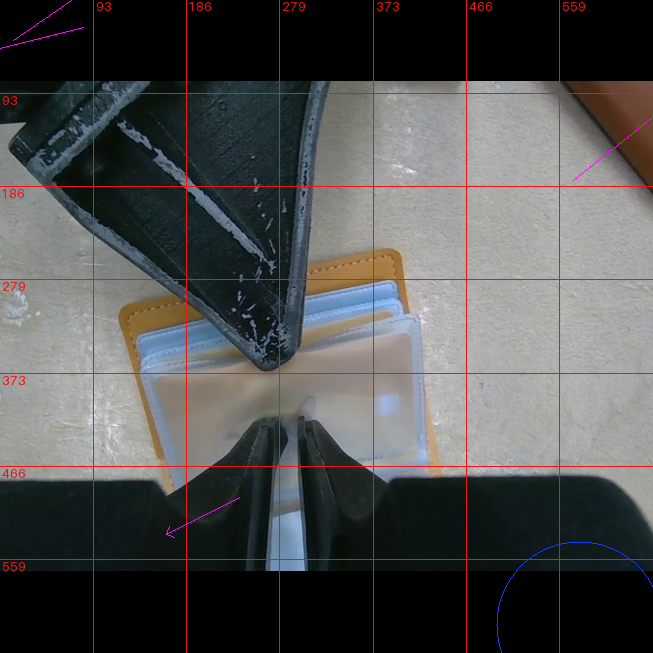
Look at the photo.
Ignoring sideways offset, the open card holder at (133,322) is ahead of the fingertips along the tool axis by 37 mm.
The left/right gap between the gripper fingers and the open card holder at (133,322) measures 55 mm to the left.
